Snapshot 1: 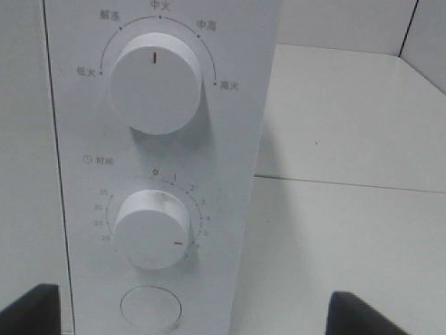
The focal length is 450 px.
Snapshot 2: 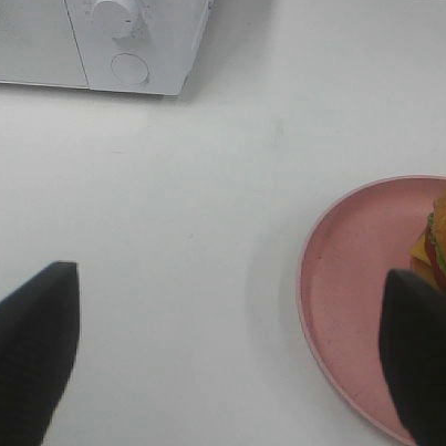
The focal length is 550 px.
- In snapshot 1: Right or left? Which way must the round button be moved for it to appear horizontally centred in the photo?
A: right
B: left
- A
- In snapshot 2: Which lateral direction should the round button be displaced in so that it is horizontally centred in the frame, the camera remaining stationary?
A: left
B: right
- B
